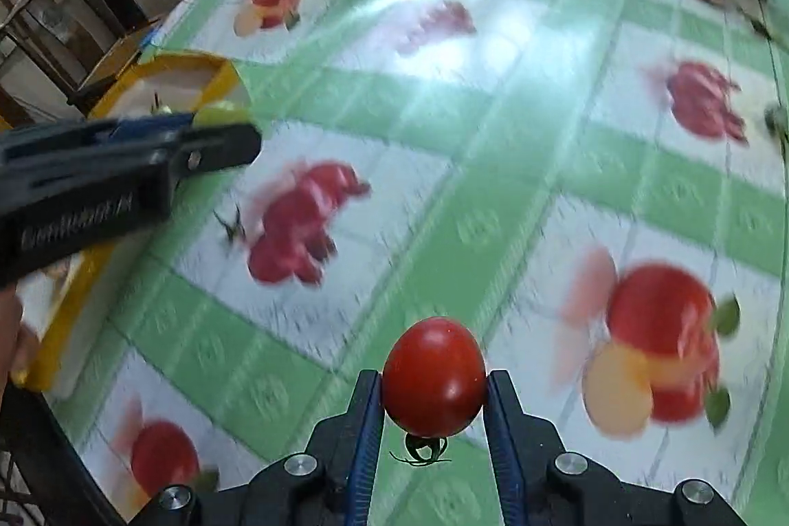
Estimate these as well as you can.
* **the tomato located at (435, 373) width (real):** 28 mm
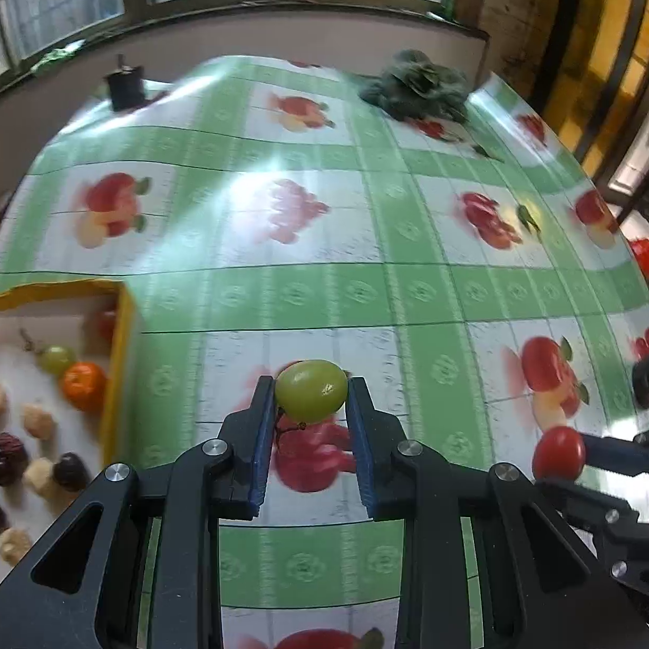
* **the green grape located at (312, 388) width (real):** 26 mm
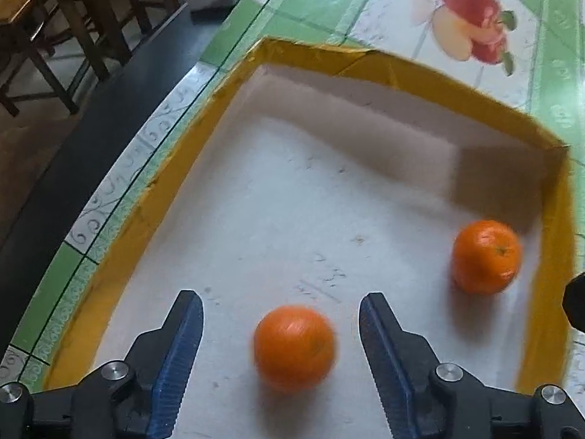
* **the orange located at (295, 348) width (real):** 32 mm
